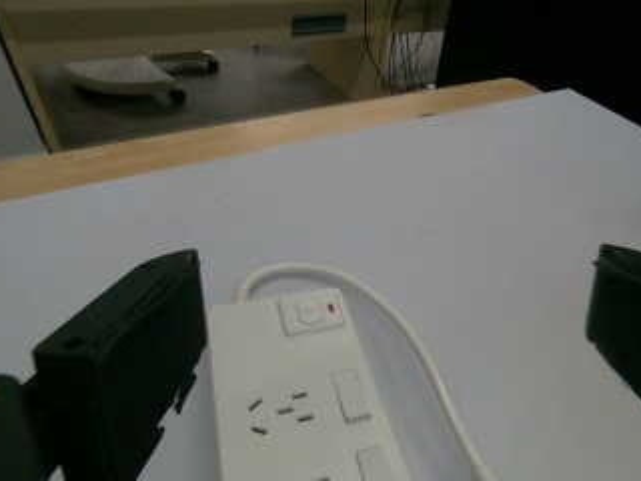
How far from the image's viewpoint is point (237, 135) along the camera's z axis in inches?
19.67

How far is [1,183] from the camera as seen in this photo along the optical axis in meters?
0.41

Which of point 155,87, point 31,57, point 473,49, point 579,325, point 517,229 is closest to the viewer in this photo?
point 579,325

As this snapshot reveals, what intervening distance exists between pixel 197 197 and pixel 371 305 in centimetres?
18.1

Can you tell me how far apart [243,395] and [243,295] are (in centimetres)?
8.0

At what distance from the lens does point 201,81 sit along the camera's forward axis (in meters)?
1.98

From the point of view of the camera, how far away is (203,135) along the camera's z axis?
49.4 cm

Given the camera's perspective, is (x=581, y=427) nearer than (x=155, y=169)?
Yes

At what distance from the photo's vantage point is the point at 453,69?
1.58m

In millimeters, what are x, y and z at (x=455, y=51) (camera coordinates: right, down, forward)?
(493, -690, 1544)

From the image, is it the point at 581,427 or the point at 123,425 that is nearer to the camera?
the point at 123,425

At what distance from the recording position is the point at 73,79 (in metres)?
1.73

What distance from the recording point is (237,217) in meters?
0.37

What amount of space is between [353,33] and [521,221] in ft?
4.61

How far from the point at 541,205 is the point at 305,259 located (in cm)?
24.6

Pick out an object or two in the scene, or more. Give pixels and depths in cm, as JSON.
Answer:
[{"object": "strip", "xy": [307, 391], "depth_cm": 23.0}]

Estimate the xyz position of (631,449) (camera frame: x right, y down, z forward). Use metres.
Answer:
(0.181, 0.122, 0.239)

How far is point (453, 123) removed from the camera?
0.53 meters
